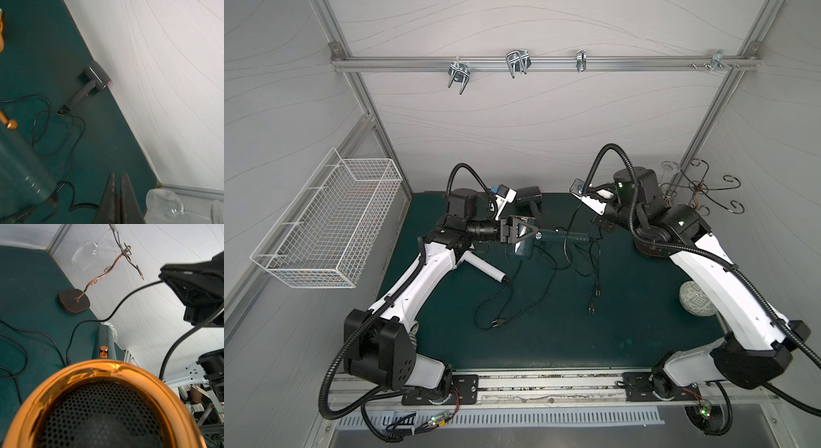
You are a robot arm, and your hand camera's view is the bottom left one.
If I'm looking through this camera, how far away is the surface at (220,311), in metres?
0.166 metres
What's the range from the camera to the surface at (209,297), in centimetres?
17.7 centimetres
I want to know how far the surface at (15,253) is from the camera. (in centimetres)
45.8 centimetres
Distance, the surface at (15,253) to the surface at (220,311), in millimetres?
655 millimetres
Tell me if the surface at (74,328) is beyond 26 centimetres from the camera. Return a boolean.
true
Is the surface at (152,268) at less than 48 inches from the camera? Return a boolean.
true
